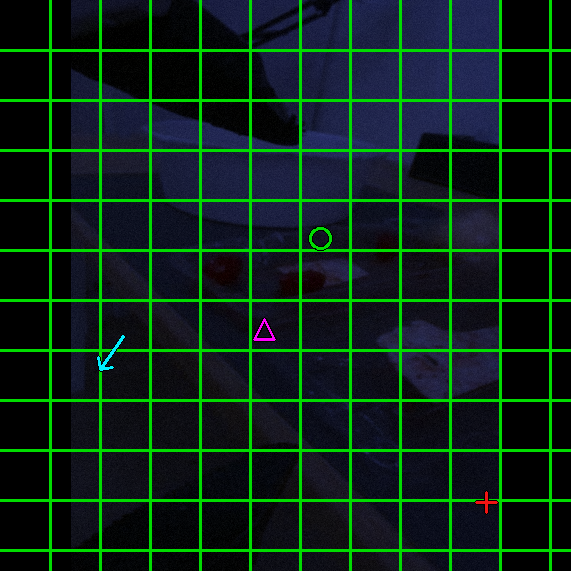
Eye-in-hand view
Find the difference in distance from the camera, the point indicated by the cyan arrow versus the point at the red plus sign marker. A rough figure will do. Relative to the point at the red plus sign marker, the point indicated by the cyan arrow is further back by 103 centimetres.
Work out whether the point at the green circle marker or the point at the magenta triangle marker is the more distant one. From the camera's viewpoint, the farther of the point at the green circle marker and the point at the magenta triangle marker is the point at the green circle marker.
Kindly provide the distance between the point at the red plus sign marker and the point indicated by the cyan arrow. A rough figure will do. Taking depth into account, the point at the red plus sign marker and the point indicated by the cyan arrow are 117 centimetres apart.
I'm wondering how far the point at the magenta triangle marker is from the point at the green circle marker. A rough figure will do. The 3D distance between the point at the green circle marker and the point at the magenta triangle marker comes to 13 centimetres.
